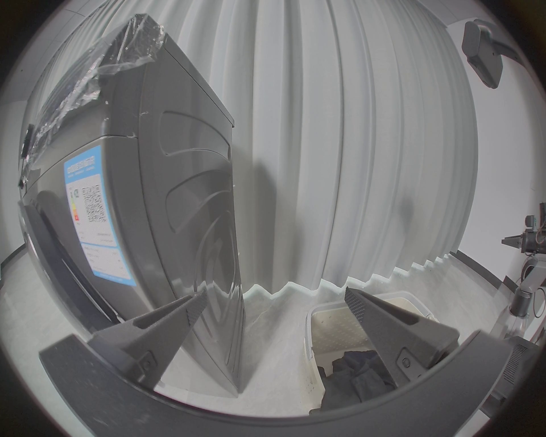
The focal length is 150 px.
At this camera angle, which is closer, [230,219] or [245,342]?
[230,219]

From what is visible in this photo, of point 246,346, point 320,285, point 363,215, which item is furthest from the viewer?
point 320,285

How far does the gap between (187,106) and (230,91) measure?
17.99 inches

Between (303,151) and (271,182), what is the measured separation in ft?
0.695

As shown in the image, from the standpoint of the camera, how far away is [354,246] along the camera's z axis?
0.697m

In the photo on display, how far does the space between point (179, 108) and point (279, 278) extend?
0.783 meters

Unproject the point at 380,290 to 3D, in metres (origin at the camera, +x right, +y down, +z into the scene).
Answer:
(0.689, 0.461, 0.757)

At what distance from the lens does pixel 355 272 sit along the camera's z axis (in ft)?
2.753

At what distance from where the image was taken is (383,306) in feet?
0.203

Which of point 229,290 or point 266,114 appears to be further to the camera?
point 266,114

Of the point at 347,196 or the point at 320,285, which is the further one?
the point at 320,285

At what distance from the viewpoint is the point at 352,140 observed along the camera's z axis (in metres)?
0.583

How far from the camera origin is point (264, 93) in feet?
1.615

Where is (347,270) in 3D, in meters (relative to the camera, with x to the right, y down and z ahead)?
(0.423, 0.298, 0.754)

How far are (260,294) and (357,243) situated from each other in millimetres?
599

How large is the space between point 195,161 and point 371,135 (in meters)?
0.703

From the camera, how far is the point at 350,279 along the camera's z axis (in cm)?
86.2

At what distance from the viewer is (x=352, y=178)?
0.630 m

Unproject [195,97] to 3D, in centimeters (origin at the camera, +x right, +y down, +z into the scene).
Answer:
(-10.5, -16.6, 15.3)

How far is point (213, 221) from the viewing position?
0.270 m

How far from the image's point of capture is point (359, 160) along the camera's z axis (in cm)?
58.9

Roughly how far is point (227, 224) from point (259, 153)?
363 mm

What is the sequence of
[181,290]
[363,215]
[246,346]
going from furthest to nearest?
1. [363,215]
2. [246,346]
3. [181,290]
